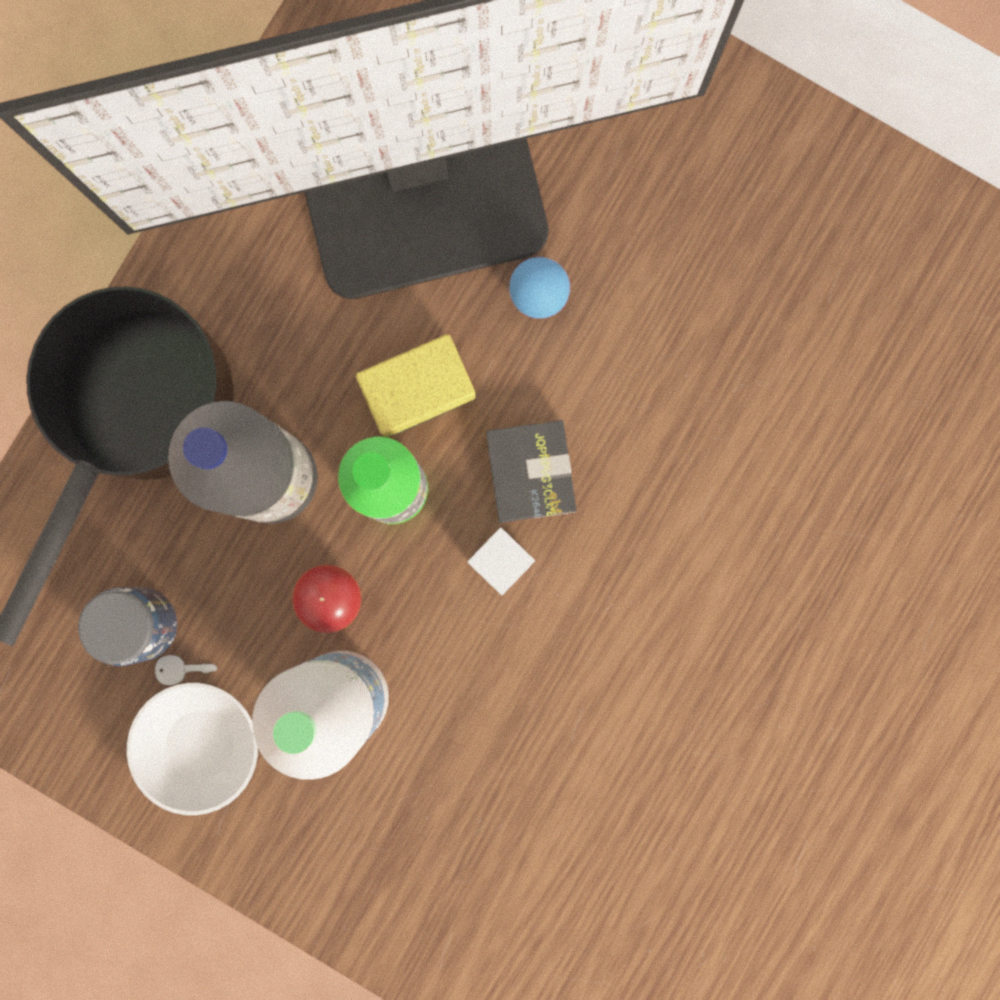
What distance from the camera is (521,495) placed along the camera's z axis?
132.3 cm

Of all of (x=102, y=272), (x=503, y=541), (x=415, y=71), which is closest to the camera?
(x=415, y=71)

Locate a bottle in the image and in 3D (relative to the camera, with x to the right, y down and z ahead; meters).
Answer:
(241, 464), at (-0.197, -0.027, 1.079)

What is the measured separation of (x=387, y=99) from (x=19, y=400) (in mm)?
1398

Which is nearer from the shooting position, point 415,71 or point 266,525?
point 415,71

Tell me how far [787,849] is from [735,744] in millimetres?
109

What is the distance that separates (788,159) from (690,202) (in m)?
0.104

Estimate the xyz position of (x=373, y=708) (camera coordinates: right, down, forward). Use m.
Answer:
(-0.106, 0.175, 1.187)

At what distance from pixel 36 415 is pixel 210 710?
1.037 ft

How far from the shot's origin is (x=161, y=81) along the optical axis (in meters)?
0.939

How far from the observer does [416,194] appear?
1.356 meters

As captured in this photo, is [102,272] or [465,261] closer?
[465,261]

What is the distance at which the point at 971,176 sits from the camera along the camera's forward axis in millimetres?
1366

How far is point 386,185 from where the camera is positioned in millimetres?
1356

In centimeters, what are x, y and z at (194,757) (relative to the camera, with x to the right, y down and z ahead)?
(-28.8, 24.3, 133.3)

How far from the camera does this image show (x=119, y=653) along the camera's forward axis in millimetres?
1245

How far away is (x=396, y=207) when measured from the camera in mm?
1355

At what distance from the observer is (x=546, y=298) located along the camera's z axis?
1.308 m
